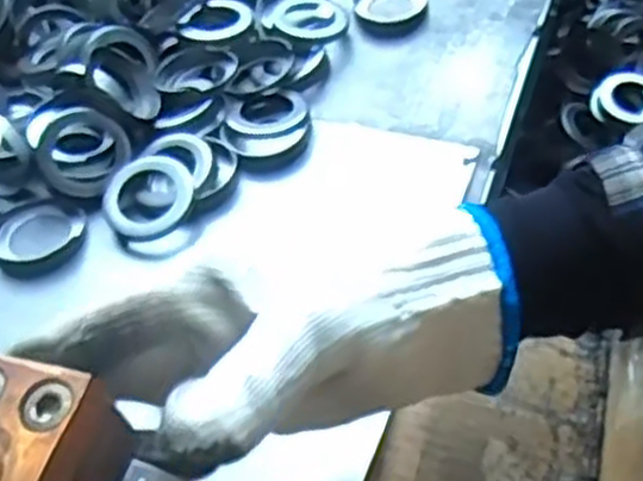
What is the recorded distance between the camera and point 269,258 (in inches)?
21.45

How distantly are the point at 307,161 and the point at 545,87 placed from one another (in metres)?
0.26

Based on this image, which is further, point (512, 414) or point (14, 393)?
point (512, 414)

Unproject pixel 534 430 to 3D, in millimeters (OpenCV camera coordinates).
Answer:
(106, 94, 446)

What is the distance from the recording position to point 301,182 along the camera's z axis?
1.850 feet

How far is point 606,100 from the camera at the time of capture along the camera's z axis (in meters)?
0.68

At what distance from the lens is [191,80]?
591 millimetres

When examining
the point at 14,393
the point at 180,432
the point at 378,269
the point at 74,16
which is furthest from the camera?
the point at 74,16

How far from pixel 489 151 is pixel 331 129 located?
0.10 meters

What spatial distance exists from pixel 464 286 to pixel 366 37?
327 millimetres

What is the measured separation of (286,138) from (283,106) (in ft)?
0.08

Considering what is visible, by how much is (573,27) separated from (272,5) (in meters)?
0.30

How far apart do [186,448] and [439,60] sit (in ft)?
1.25

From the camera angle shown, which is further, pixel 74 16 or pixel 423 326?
pixel 74 16

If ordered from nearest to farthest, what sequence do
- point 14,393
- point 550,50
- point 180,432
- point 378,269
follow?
1. point 14,393
2. point 180,432
3. point 378,269
4. point 550,50

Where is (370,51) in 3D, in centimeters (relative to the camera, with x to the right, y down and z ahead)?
(3.4, -13.2, 61.7)

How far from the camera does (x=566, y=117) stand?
2.250 ft

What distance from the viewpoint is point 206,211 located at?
0.54m

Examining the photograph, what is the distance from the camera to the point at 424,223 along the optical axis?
0.54 meters

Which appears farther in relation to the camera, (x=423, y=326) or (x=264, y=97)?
(x=264, y=97)

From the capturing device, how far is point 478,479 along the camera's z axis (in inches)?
16.94

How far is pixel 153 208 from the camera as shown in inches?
21.05

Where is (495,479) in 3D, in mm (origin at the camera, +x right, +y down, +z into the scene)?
(84, 113, 432)
